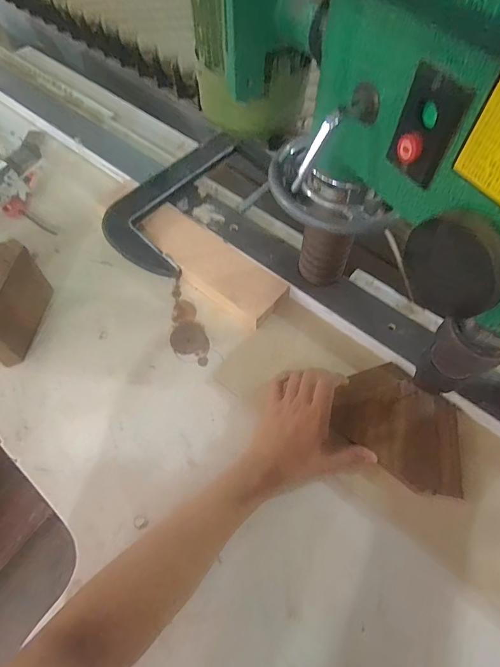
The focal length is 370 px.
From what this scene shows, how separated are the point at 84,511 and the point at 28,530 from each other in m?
1.066

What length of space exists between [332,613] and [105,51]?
5.685 feet

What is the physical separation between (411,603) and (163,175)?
68.0 cm

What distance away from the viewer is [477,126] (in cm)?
23.7

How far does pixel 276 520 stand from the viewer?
422 mm

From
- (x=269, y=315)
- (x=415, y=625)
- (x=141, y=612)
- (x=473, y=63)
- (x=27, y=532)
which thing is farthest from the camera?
(x=27, y=532)

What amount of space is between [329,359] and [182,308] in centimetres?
23.7

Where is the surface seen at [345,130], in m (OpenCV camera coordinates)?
(0.087, -0.184, 0.337)

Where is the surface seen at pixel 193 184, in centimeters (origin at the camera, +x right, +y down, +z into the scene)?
(-10.1, -26.4, 65.7)

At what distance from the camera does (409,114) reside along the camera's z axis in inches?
10.72

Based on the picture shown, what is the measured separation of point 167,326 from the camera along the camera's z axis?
565 mm

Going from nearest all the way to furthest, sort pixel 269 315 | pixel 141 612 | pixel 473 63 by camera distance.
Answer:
pixel 473 63 → pixel 141 612 → pixel 269 315

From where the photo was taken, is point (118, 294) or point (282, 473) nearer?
point (282, 473)

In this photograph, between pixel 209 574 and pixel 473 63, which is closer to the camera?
pixel 473 63

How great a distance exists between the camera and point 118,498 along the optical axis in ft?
1.473

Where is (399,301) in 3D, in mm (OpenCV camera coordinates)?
(237, -50, 587)

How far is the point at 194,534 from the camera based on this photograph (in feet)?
1.248

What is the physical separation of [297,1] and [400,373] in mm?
425

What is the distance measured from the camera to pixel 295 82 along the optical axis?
462 mm

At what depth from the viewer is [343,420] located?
458 mm

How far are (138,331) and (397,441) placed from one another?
0.388 m

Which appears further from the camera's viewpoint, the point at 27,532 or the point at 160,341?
the point at 27,532

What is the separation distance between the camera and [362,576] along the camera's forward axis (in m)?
0.407
